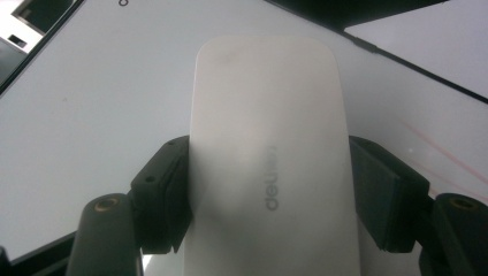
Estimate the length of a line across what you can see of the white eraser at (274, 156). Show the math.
Actual span ≈ 5.8 cm
Edges: (190, 156), (349, 156)
Span in the image = 349 - 190 = 159 px
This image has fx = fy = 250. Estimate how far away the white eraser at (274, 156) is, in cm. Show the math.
Distance from the camera = focal length × actual span / span in the image = 250 × 5.8 / 159 = 9.1 cm
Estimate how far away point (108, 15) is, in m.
0.141
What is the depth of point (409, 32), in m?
0.295
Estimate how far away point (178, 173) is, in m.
0.080
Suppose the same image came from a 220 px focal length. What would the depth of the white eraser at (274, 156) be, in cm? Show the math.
Distance from the camera = focal length × actual span / span in the image = 220 × 5.8 / 159 = 8.0 cm
